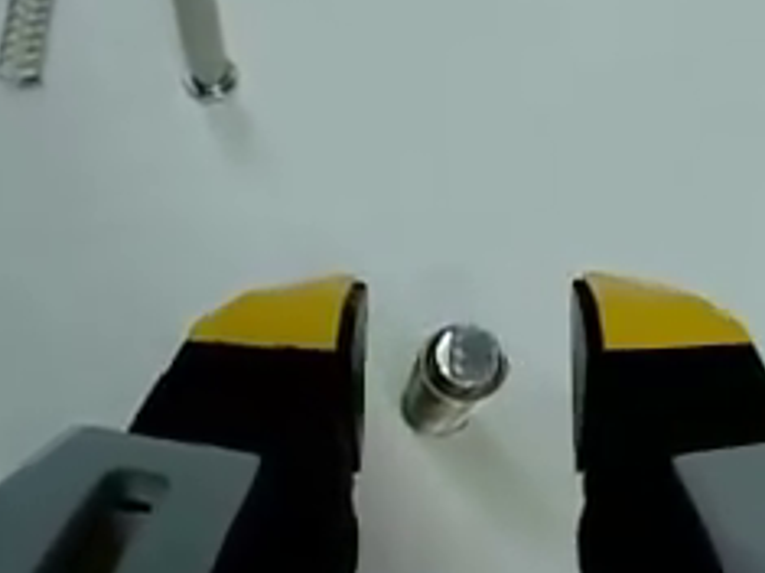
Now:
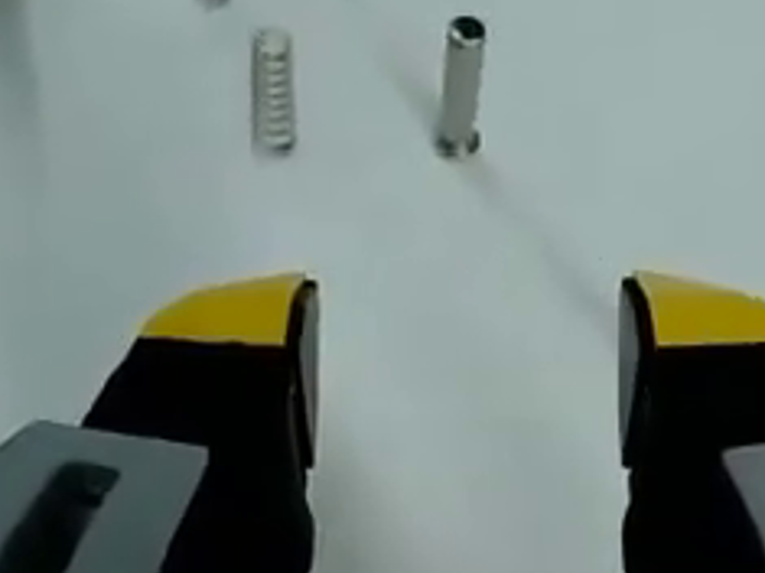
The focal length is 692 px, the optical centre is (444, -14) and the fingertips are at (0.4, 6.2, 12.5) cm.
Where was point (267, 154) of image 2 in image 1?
[14, 88]
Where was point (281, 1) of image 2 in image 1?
out of view
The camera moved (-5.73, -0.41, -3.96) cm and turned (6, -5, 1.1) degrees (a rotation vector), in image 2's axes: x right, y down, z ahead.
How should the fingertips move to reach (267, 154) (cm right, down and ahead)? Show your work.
Match in image 1: (14, 88)
Lens distortion: too large to triangulate
Estimated depth ~ 23.8 cm
Right of the camera ~ -6.4 cm
Down from the camera ~ 6.1 cm
From the fingertips = (right, down, depth) - fingertips = (-6.4, 6.1, 23.8) - (0.4, 6.2, 12.5) = (-6.8, -0.1, 11.3) cm
If I closed now, would that point be between the fingertips? no
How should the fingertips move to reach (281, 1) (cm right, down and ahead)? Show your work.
Match in image 1: out of view, so can't triangulate
Estimated depth ~ 30.3 cm
Right of the camera ~ -7.3 cm
Down from the camera ~ 0.7 cm
From the fingertips = (right, down, depth) - fingertips = (-7.3, 0.7, 30.3) - (0.4, 6.2, 12.5) = (-7.7, -5.5, 17.8) cm
If I closed now, would that point be between the fingertips? no
